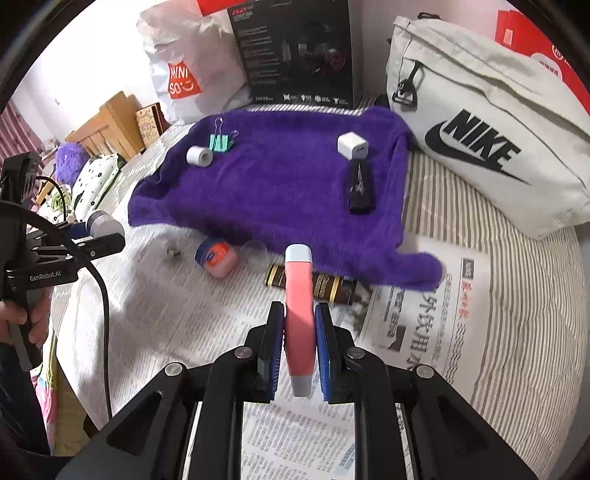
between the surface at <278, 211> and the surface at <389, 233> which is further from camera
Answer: The surface at <278, 211>
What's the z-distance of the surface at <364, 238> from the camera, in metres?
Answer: About 0.207 metres
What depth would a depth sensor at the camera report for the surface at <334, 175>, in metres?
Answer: About 0.254 metres
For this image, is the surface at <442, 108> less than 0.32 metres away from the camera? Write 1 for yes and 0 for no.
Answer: 1
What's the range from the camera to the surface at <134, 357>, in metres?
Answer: About 0.174 metres
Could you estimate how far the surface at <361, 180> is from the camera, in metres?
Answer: About 0.231 metres
